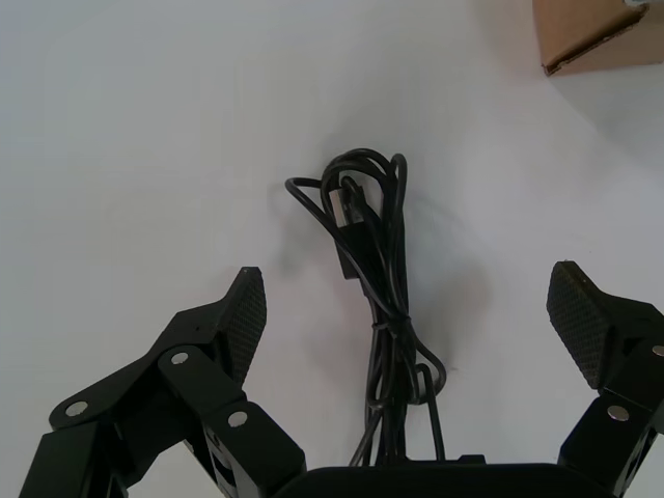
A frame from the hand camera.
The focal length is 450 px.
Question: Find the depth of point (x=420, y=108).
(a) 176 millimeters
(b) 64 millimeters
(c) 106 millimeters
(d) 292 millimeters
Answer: a

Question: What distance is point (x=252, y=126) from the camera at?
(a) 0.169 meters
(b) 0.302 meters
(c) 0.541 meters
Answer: a

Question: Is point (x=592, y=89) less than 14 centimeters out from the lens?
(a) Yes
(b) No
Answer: b

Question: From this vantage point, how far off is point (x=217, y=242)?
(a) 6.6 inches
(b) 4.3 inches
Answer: a

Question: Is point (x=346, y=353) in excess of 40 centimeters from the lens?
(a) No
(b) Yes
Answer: a

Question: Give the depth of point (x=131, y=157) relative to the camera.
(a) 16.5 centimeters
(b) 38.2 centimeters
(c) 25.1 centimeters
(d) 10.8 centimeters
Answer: a

